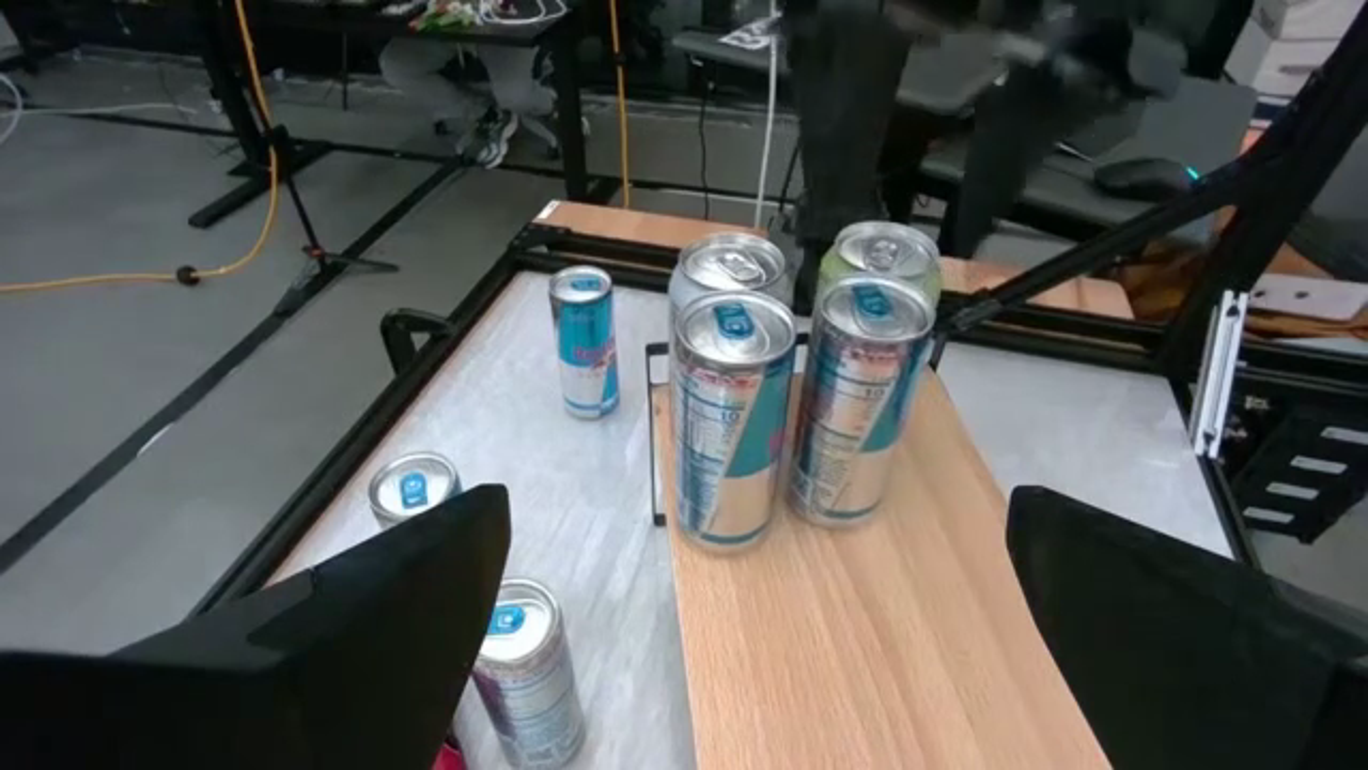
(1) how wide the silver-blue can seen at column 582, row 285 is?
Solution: Approx. 4.7 cm.
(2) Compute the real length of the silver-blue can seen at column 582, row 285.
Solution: Approx. 13.9 cm.
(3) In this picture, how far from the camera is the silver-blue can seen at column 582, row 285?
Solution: Approx. 57.6 cm.
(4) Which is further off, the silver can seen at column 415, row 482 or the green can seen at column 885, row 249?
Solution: The silver can.
